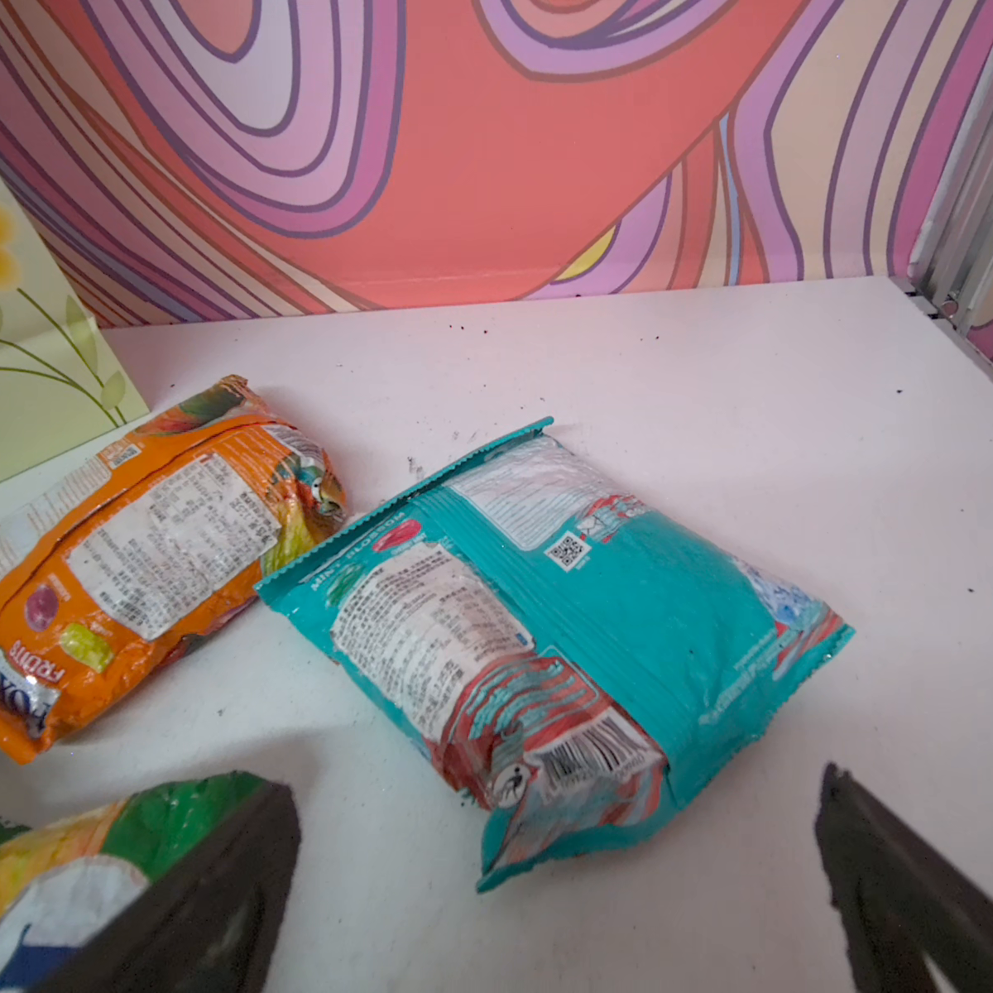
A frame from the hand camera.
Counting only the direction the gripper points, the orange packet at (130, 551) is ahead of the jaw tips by 11 cm.
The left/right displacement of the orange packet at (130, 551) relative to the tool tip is 14 cm left.
